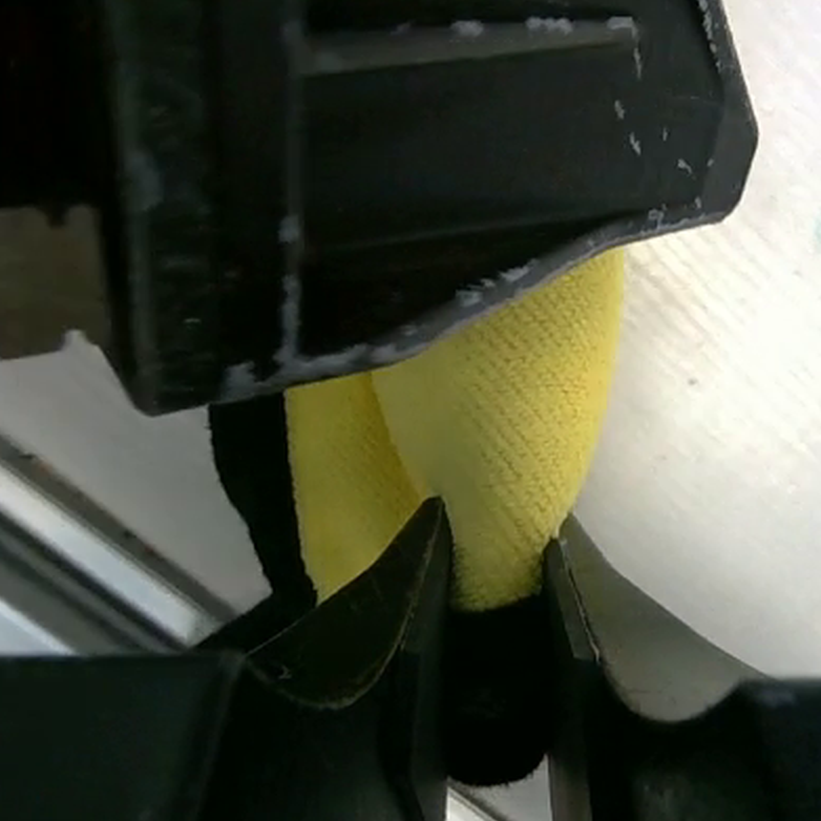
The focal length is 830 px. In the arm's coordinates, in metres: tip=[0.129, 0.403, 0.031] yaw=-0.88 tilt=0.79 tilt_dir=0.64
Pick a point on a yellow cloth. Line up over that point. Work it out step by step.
Yellow cloth: at (486, 420)
Spot straight below the gripper: (498, 521)
Gap right in the image ≈ -0.003 m
Gap up in the image ≈ 0.020 m
Image right, in the arm's axes = (cos(yaw), sin(yaw)) = (cos(-0.88), sin(-0.88)) = (0.637, -0.771)
Image up, in the arm's axes = (-sin(yaw), cos(yaw)) = (0.771, 0.637)
Move = gap right × image right + gap up × image up = -0.003 × (0.637, -0.771) + 0.020 × (0.771, 0.637) = (0.014, 0.015) m
New position = tip + move = (0.129, 0.403) + (0.014, 0.015) = (0.143, 0.418) m
Length of the move = √(0.014² + 0.015²) = 0.021 m
Already lined up (within 0.02 m)? 0.021 ≥ 0.02, so no
